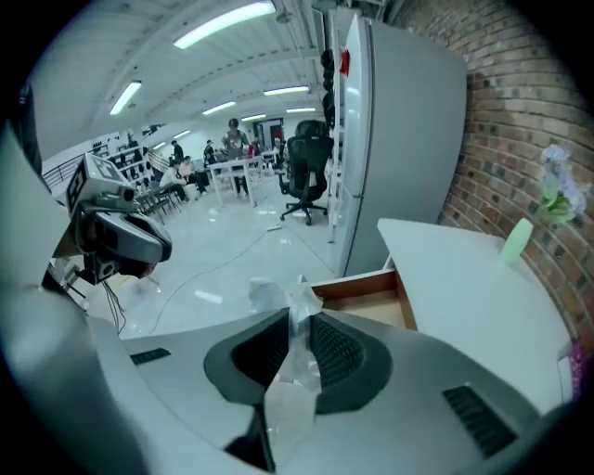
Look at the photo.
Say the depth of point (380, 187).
606 millimeters
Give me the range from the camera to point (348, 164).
756 millimeters
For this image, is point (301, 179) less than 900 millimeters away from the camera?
no
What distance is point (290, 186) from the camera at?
1604 millimeters
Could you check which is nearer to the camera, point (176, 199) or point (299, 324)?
point (299, 324)
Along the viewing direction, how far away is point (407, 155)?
489 millimeters
